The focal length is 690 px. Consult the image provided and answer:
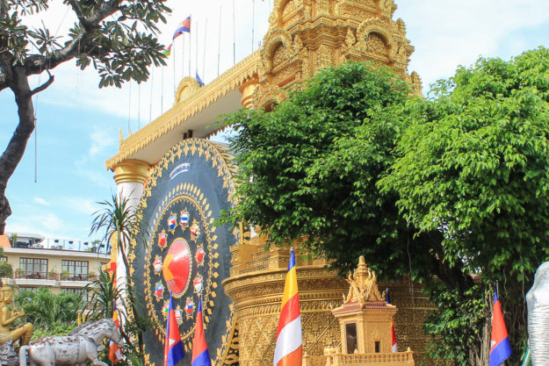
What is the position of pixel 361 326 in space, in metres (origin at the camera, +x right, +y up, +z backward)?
(1.20, -1.98, -9.44)

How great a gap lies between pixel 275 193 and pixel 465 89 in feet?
13.1

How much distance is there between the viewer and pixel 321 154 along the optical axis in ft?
41.2

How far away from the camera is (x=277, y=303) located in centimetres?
1462

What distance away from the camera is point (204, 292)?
1800 cm

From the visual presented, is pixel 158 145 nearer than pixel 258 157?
No

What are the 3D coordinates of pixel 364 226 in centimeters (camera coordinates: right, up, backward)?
(160, -76, -1215)

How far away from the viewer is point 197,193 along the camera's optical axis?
18.8 m

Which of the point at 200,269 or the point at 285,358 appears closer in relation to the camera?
the point at 285,358

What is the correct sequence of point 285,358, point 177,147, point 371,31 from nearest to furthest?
point 285,358
point 371,31
point 177,147

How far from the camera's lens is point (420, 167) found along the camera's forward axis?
9.88 metres

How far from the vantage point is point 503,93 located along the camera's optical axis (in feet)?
34.6

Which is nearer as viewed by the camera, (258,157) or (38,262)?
(258,157)

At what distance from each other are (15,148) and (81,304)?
52.5 ft

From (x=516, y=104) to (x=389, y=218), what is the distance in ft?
10.6

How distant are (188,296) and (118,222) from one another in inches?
115

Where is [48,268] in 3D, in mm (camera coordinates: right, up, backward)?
(-16866, -6425, -52921)

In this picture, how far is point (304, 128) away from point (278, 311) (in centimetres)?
404

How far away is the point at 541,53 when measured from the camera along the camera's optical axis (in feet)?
35.4

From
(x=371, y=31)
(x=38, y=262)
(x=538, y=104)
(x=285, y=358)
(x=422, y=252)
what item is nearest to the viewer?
(x=285, y=358)

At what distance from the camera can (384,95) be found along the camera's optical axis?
13.4 metres

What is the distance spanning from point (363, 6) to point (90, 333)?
998cm

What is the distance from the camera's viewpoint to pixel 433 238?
470 inches
